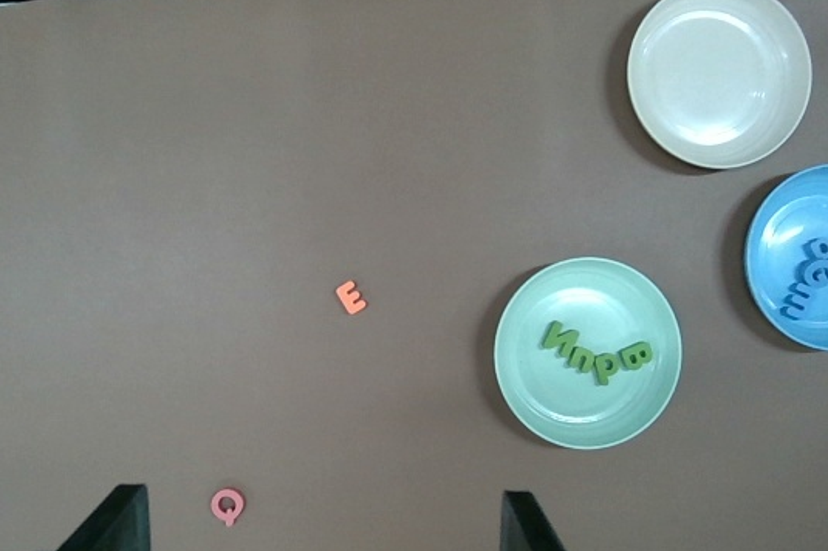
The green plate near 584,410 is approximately 19.8 cm in width.
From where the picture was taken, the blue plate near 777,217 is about 64.1 cm away.
